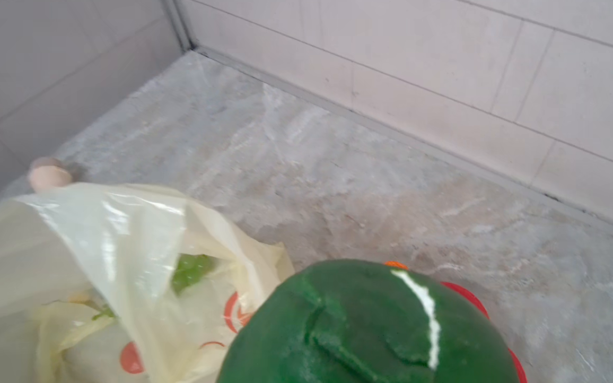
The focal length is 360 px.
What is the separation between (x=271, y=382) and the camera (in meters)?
0.062

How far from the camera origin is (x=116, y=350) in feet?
1.382

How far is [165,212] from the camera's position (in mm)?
263

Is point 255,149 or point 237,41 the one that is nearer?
point 255,149

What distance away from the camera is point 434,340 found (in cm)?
6.7

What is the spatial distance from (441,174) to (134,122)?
1.722ft

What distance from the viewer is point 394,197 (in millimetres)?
519

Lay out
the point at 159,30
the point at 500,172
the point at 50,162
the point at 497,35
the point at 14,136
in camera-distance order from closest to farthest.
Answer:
the point at 497,35 < the point at 500,172 < the point at 50,162 < the point at 14,136 < the point at 159,30

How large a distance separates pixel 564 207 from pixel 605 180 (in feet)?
0.190

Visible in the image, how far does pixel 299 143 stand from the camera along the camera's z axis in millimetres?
608

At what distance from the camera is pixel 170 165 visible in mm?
615

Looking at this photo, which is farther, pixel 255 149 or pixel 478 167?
pixel 255 149

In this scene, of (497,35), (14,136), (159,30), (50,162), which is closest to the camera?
(497,35)

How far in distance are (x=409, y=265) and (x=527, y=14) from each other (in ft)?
0.983

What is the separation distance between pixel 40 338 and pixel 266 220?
279 millimetres

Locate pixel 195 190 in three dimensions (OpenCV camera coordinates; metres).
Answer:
(-0.162, 0.004, 0.575)

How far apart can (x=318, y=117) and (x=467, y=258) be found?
1.101ft

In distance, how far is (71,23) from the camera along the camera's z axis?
692 mm

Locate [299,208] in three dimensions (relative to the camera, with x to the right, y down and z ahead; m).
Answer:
(-0.007, 0.026, 0.529)

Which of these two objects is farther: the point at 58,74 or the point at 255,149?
the point at 58,74

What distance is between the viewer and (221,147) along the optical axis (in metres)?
0.625

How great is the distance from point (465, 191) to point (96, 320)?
503 millimetres

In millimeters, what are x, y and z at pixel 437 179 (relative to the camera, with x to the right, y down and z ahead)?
(201, -17, 528)
